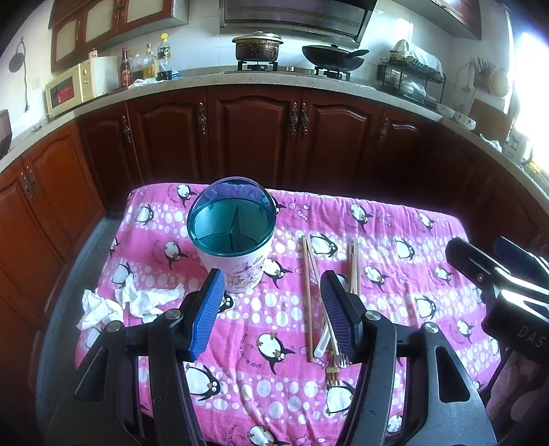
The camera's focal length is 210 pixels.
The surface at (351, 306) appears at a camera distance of 8.7 centimetres.
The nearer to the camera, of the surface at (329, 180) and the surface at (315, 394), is the surface at (315, 394).
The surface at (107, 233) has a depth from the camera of 105.7 centimetres.
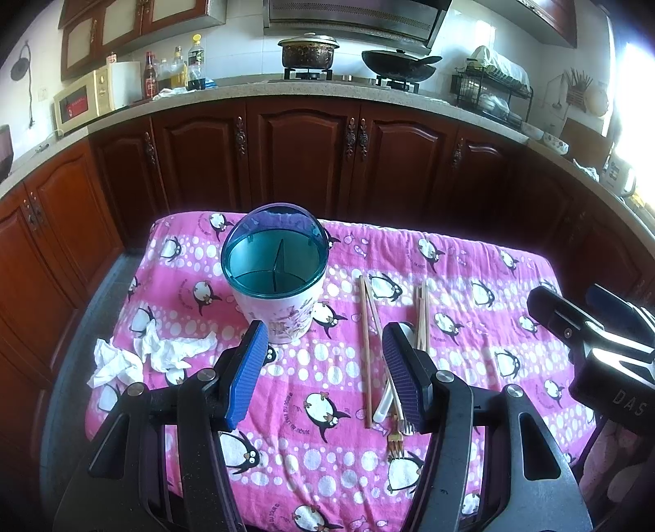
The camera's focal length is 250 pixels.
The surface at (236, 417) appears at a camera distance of 6.9 centimetres.
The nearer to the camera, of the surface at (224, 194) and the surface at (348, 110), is the surface at (348, 110).
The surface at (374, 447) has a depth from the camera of 22.3 centimetres.
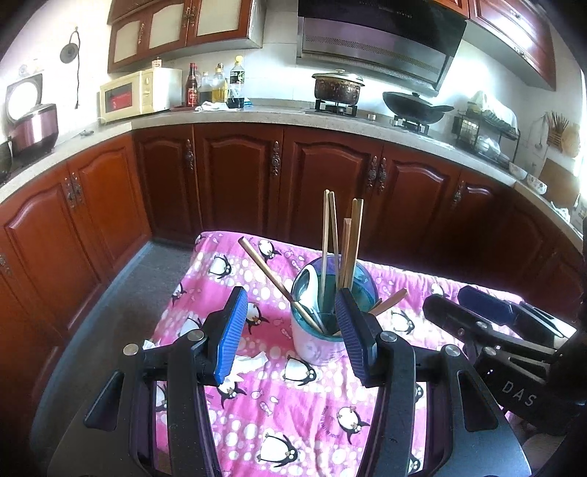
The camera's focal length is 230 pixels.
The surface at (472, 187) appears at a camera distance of 78.5 centimetres.
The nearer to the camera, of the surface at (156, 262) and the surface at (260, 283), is the surface at (260, 283).
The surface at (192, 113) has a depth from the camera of 78.7 centimetres.
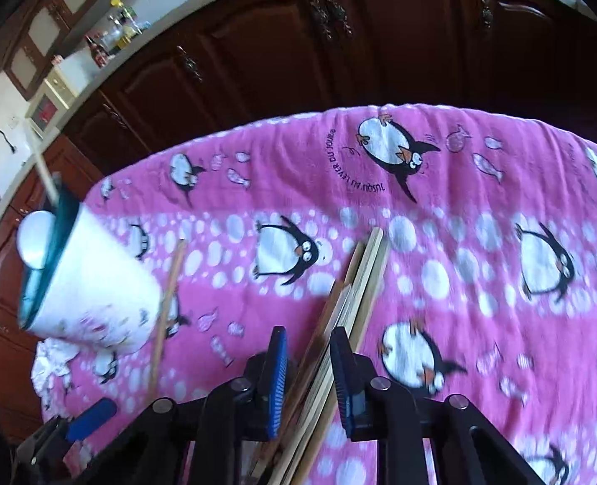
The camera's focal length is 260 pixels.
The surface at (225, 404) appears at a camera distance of 6.2 centimetres.
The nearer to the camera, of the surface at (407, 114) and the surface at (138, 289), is the surface at (407, 114).
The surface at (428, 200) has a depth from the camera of 15.2 centimetres.
